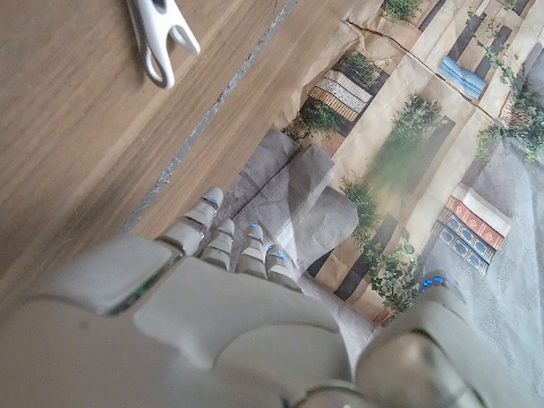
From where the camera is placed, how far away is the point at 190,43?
0.518 feet

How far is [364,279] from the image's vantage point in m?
0.506

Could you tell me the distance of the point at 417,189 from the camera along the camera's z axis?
54.6 centimetres

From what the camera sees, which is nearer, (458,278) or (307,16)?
(307,16)

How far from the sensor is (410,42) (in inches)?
24.83

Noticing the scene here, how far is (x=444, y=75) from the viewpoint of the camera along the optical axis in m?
0.617

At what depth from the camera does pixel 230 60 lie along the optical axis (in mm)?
251

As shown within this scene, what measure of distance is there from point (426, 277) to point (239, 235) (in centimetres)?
38.1

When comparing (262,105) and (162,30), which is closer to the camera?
(162,30)

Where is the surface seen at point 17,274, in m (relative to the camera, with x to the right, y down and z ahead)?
(-0.153, 0.040, 0.154)

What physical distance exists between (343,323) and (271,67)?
453 mm

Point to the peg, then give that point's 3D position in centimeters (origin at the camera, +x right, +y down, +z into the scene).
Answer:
(161, 36), at (-5.7, -8.0, 13.6)

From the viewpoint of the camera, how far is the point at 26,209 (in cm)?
13.8

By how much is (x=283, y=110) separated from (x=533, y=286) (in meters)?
0.639

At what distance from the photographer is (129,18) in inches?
5.32

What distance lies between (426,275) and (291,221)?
28.8cm

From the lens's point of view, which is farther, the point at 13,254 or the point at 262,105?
the point at 262,105

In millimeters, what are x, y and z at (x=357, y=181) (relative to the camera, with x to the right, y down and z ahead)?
(180, -42, 529)
